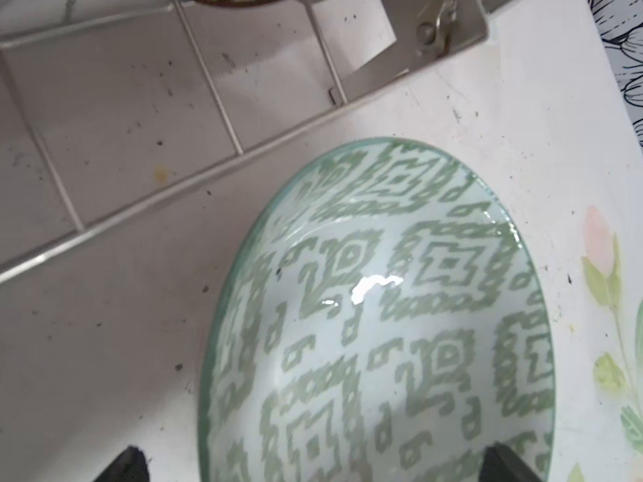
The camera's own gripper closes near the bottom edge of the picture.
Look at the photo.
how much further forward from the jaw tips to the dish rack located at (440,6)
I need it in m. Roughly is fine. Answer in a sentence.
Ignoring sideways offset, the dish rack located at (440,6) is ahead of the fingertips along the gripper's axis by 0.08 m.
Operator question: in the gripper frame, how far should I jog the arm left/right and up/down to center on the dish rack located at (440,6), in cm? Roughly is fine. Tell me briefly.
Move 4 cm to the right and 8 cm up.
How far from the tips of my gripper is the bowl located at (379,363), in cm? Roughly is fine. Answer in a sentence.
The gap from the gripper tips to the bowl located at (379,363) is around 7 cm.
